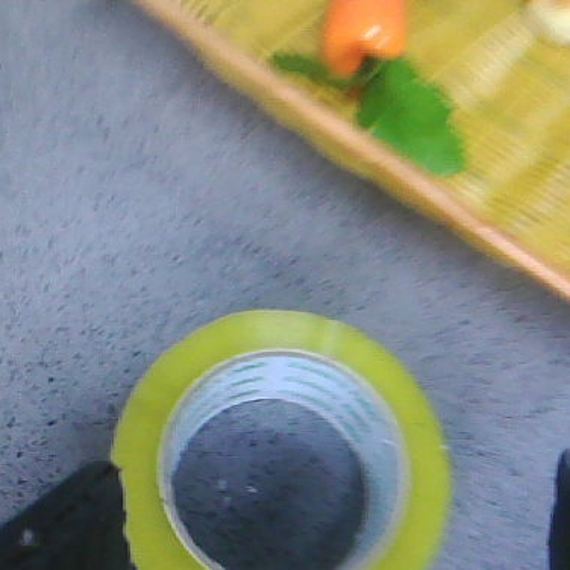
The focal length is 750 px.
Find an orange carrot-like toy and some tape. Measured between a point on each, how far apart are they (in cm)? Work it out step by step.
Orange carrot-like toy: pixel (361, 29), depth ≈ 34.9 cm
Tape: pixel (303, 360), depth ≈ 27.0 cm
Difference across the image ≈ 15.3 cm
Depth difference = 34.9 - 27.0 = 7.9 cm
Total distance = sqrt(difference across the image^2 + depth difference^2) = sqrt(15.3^2 + 7.9^2) = 17.2 cm
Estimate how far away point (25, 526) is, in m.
0.088
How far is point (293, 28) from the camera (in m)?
0.374
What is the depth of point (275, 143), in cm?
35.3
